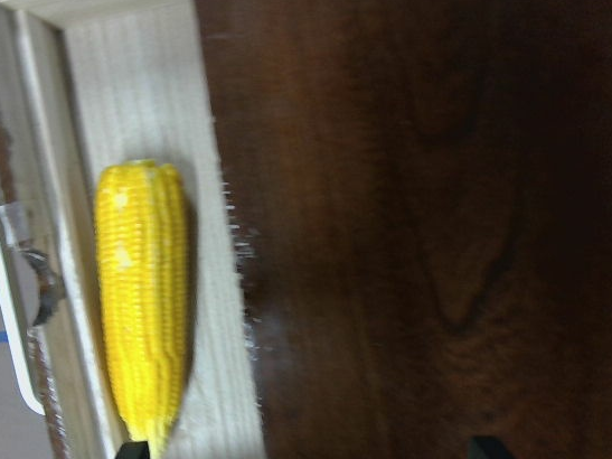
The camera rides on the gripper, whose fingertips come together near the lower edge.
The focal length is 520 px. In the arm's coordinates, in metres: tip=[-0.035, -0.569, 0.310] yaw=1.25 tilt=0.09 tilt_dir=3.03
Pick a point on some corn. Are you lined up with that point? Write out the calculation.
Corn: pixel (141, 219)
Going straight down, the gripper lands at: (296, 383)
Offset right in the picture ~ -0.082 m
Offset up in the picture ~ 0.080 m
Picture right, in the arm's axes = (cos(yaw), sin(yaw)) = (cos(1.25), sin(1.25)) = (0.315, 0.949)
Picture up, in the arm's axes = (-sin(yaw), cos(yaw)) = (-0.949, 0.315)
Move = offset right * picture right + offset up * picture up = -0.082 * (0.315, 0.949) + 0.080 * (-0.949, 0.315) = (-0.102, -0.053) m
New position = tip + move = (-0.035, -0.569) + (-0.102, -0.053) = (-0.137, -0.622) m
Distance to move = sqrt((-0.102)**2 + (-0.053)**2) = 0.115 m
Lined up (within 0.02 m)? 0.115 >= 0.02, so no
